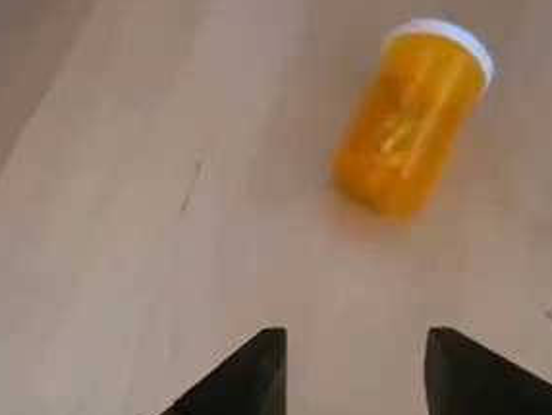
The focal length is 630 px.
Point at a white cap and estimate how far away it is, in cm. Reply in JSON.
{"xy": [423, 26], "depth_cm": 24.3}
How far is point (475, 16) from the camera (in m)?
0.309
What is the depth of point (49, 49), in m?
0.276
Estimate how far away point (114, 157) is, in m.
0.258
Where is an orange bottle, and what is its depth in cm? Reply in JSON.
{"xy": [435, 74], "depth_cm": 23.4}
